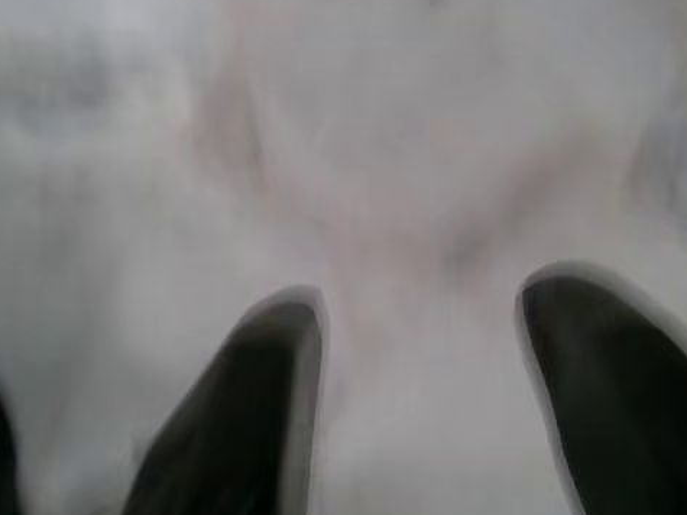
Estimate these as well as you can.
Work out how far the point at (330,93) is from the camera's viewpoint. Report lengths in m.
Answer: 0.664 m
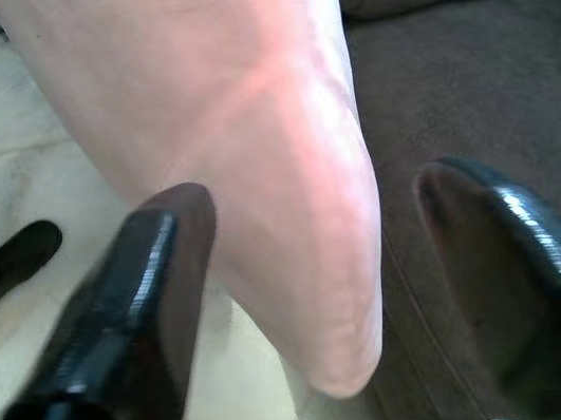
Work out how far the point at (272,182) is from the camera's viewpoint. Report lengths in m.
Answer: 0.148 m
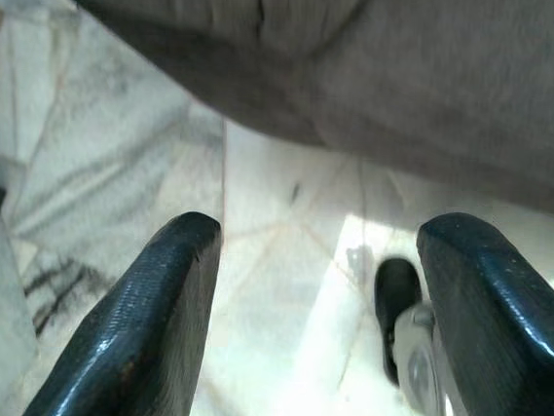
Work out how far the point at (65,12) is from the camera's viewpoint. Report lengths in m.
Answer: 0.847 m
